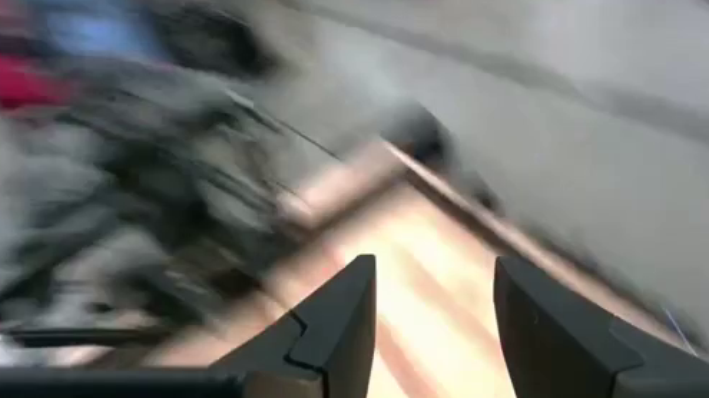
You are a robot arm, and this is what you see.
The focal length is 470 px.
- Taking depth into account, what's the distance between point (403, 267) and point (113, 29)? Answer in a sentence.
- The actual distance between point (403, 267) and point (113, 29) is close to 0.83 meters.
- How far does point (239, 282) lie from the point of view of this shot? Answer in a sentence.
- Point (239, 282) lies at roughly 0.82 meters from the camera.
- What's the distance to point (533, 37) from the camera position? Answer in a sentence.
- Relative to the camera, point (533, 37) sits at a depth of 3.18 meters.
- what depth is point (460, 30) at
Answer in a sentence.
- Seen from the camera, point (460, 30) lies at a depth of 3.73 meters.
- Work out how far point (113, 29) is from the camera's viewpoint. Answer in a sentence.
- The estimated depth of point (113, 29) from the camera is 1.05 meters.
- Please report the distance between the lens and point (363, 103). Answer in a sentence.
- From the viewpoint of this photo, point (363, 103) is 3.29 meters away.
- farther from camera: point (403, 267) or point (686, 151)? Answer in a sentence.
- Of point (403, 267) and point (686, 151), the more distant from the viewpoint is point (686, 151).
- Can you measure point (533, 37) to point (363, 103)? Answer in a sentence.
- The Euclidean distance from point (533, 37) to point (363, 103) measures 1.30 meters.
